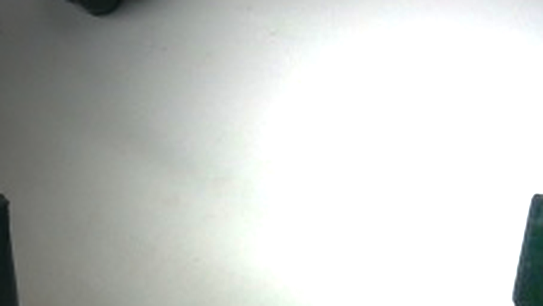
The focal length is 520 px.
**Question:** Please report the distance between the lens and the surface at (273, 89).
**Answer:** The depth of the surface at (273, 89) is 191 millimeters.

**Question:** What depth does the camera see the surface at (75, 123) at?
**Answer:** The camera is separated from the surface at (75, 123) by 180 millimeters.

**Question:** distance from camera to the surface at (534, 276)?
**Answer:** The surface at (534, 276) has a depth from the camera of 90 millimeters.

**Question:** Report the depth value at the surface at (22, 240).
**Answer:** The surface at (22, 240) has a depth from the camera of 152 millimeters.

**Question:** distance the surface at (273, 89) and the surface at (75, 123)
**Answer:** The surface at (273, 89) and the surface at (75, 123) are 72 millimeters apart.

